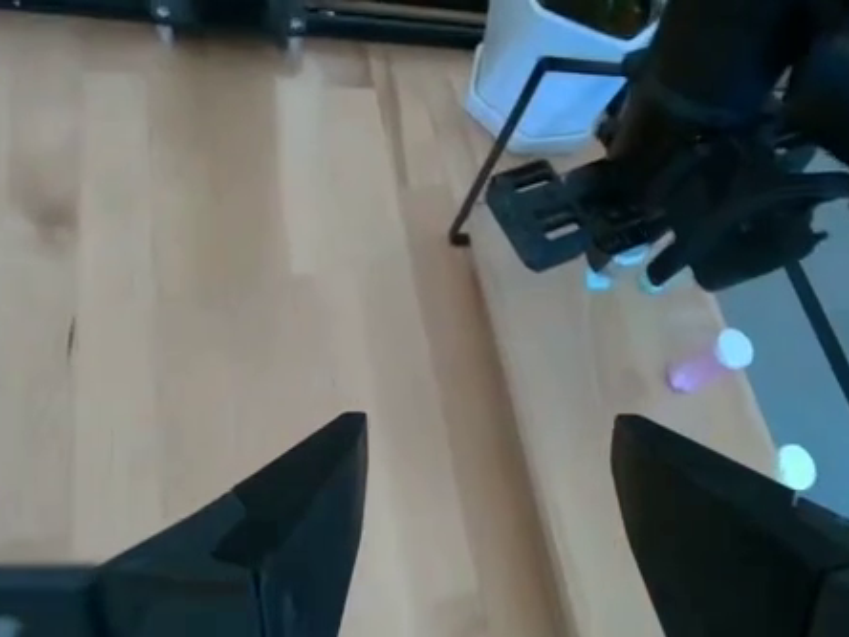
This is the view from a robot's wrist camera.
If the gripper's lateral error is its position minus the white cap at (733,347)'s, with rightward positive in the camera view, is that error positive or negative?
negative

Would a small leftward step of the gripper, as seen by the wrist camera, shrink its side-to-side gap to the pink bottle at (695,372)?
no

